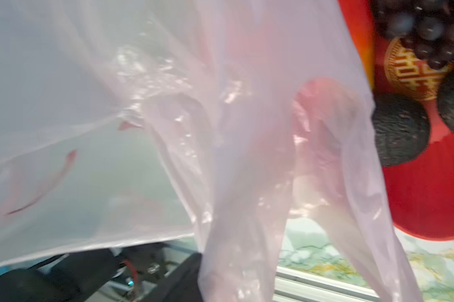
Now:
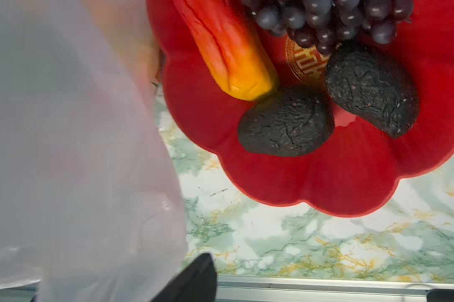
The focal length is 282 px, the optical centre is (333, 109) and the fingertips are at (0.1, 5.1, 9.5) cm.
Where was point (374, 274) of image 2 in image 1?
[413, 293]
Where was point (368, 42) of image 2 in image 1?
out of view
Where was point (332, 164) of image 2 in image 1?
[416, 182]
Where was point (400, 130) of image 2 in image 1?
out of view
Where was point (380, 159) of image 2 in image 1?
out of view
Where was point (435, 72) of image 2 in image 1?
out of view
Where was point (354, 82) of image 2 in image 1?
out of view
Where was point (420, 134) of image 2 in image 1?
out of view
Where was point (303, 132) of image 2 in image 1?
[403, 145]
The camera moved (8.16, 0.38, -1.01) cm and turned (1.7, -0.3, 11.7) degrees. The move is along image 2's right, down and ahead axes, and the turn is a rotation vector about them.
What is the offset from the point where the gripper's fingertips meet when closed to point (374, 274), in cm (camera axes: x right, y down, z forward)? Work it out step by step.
Match in image 1: (413, 293)
Lens distortion: small
Corrected for the turn = (413, 293) rotated by (-1.7, 0.3, -11.7) degrees = (453, 285)
Shift in x = 453 − 374 = 79 px
Pixels from centre = 453 − 333 = 120 px
Depth = (focal length × move right − pixels from centre × move ahead) / shift = (282 × 8.16 − 120 × (-1.01)) / 79 = (2301.12 − (-121.2)) / 79 = 2422.32 / 79 = 30.7 cm
Right of the camera ≈ 4.4 cm
Down from the camera ≈ 16.9 cm
From the fingertips = (right, down, depth) − fingertips = (4.4, 16.9, 30.7) − (0.1, 5.1, 9.5) = (4.3, 11.8, 21.2) cm
Between the fingers? no
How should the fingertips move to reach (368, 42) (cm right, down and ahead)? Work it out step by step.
Match in image 1: out of view, so can't triangulate
Estimated depth ≈ 21.7 cm
Right of the camera ≈ 2.7 cm
Down from the camera ≈ -4.8 cm
From the fingertips = (right, down, depth) − fingertips = (2.7, -4.8, 21.7) − (0.1, 5.1, 9.5) = (2.6, -9.9, 12.2) cm
Between the fingers? no
